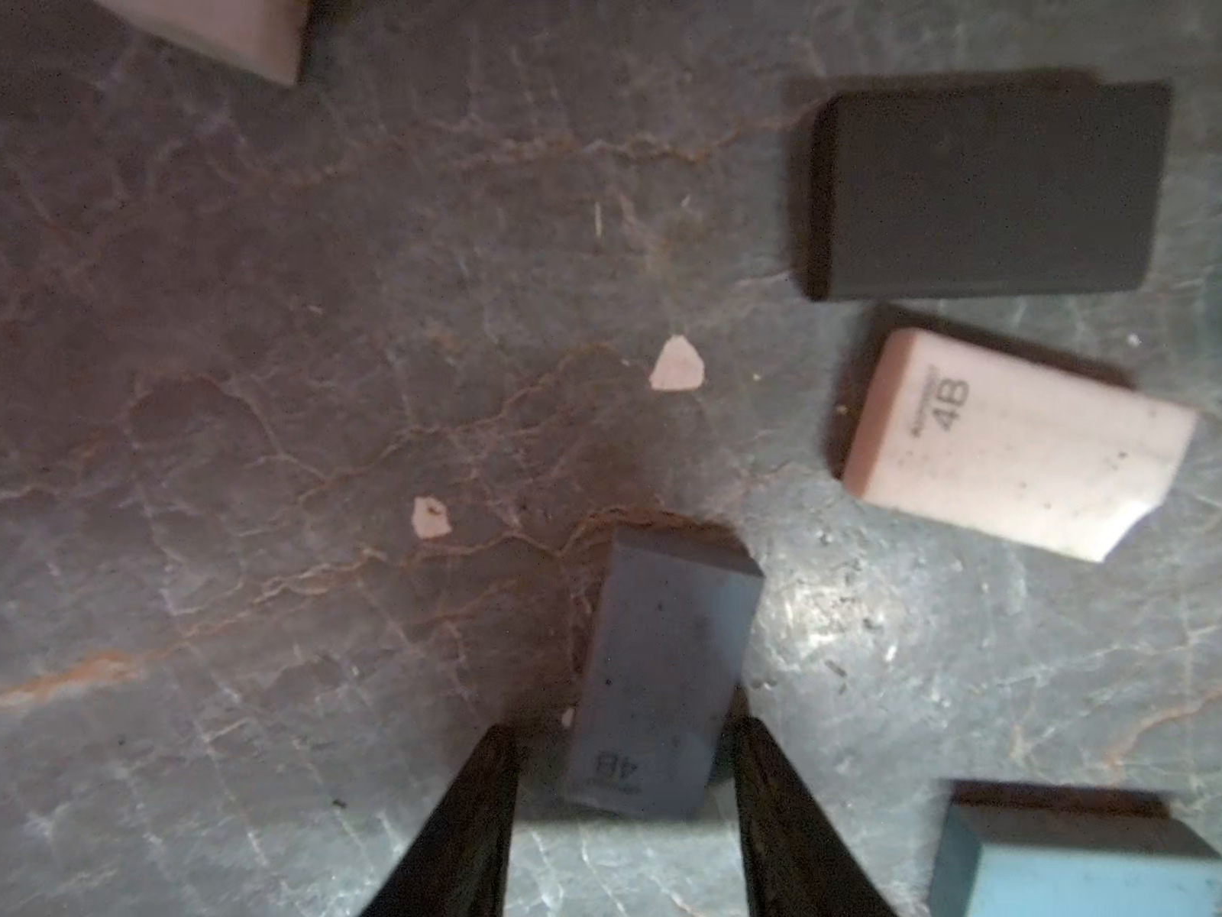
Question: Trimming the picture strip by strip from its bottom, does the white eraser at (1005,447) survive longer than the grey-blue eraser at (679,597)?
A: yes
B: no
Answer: A

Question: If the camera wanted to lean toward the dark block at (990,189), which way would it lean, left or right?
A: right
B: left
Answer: A

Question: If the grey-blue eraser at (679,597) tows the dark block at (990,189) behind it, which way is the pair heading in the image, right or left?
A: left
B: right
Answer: A

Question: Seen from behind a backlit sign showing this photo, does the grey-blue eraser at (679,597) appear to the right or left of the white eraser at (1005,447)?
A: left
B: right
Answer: B

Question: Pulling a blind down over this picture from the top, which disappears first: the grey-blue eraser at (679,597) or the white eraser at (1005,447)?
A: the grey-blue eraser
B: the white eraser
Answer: B

